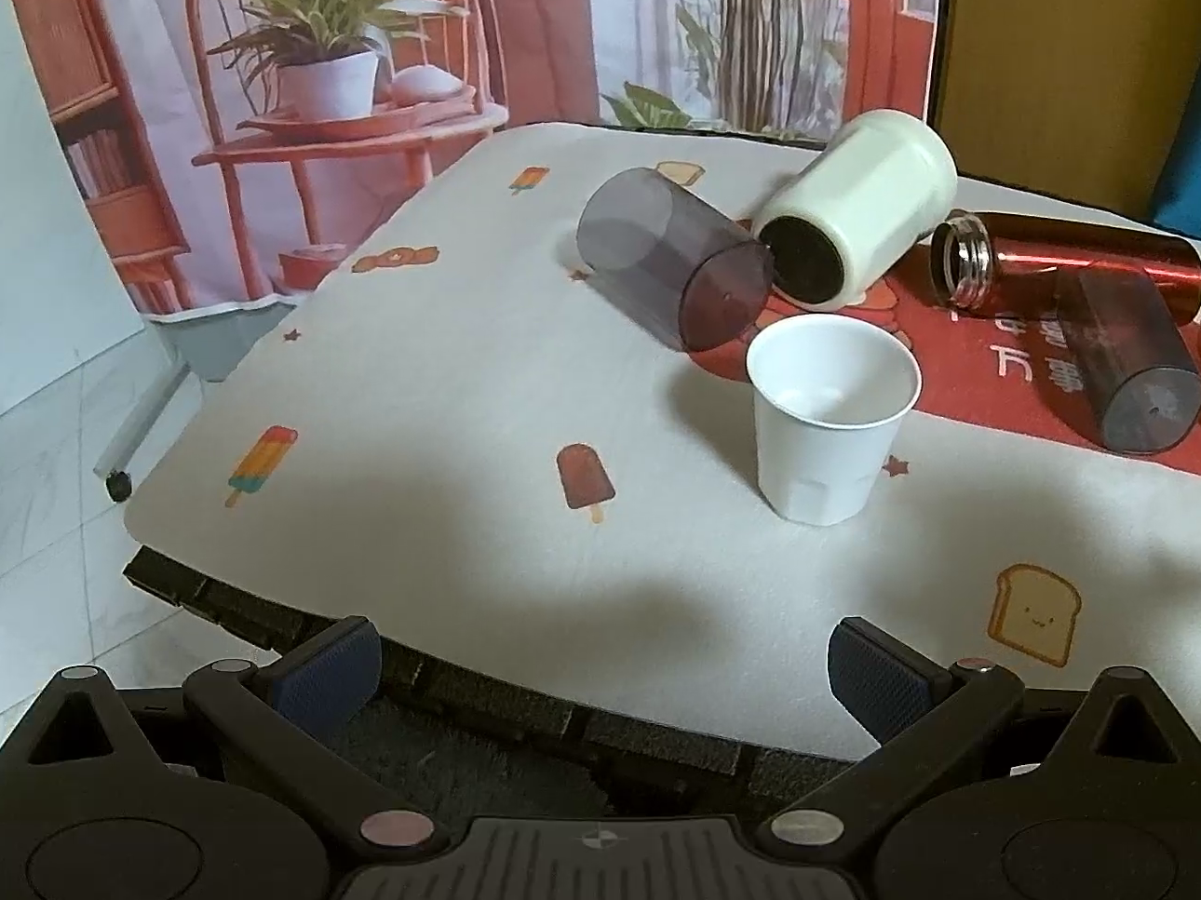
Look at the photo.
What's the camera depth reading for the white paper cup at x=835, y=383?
277 mm
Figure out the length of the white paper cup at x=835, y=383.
84 mm
